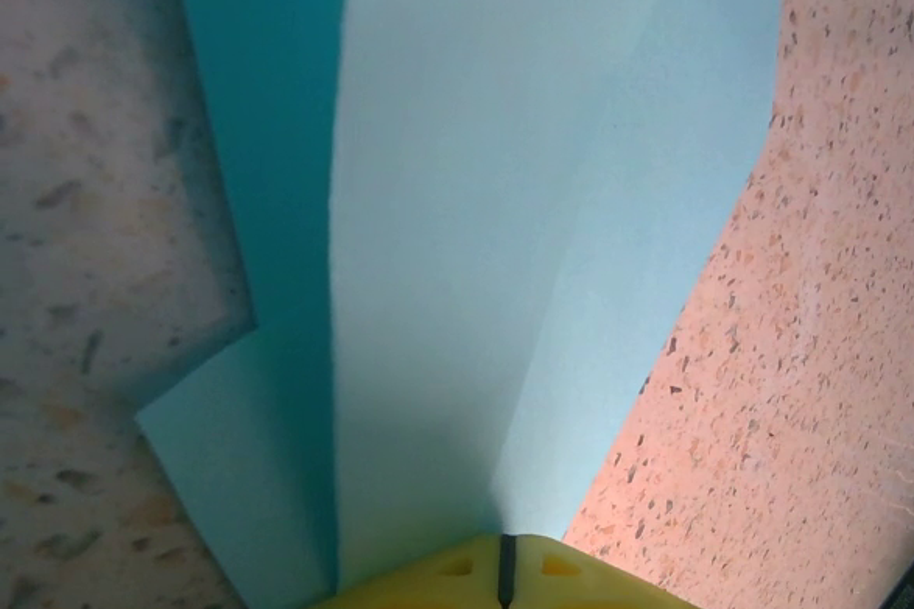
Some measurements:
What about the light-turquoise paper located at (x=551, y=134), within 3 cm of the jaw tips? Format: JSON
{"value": false}
